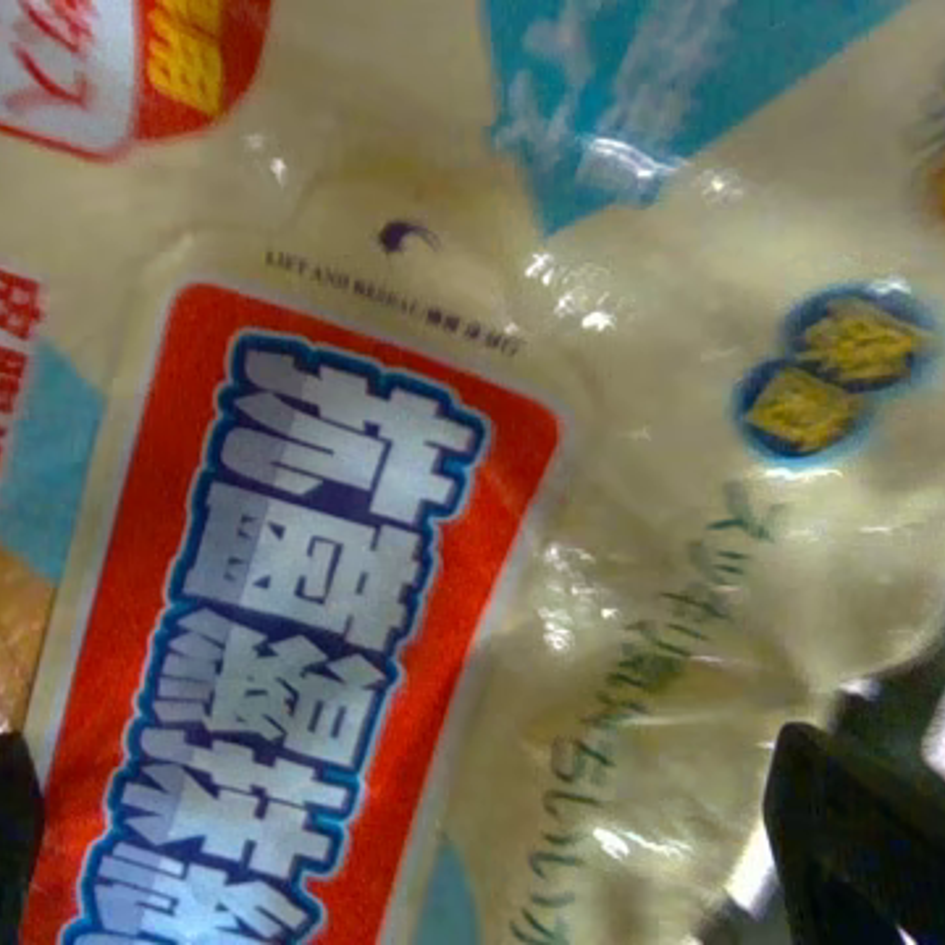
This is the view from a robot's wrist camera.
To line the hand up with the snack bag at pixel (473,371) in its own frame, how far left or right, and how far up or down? Right 0.8 centimetres, up 4.0 centimetres.
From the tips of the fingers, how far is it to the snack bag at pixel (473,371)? 4.6 centimetres.
